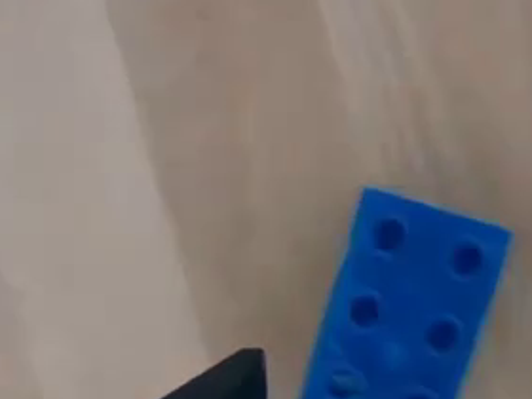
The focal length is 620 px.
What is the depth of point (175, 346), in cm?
15.7
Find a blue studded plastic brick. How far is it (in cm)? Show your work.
Location: (413, 291)
Endpoints: (321, 326), (466, 371)
Apparent span = √((466 - 321)² + (371 - 326)²) = 152 px
Actual span ≈ 3.3 cm
Depth = focal length × actual span / apparent span = 620 × 3.3 / 152 = 13.5 cm
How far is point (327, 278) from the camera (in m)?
0.151
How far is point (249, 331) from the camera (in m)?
0.154
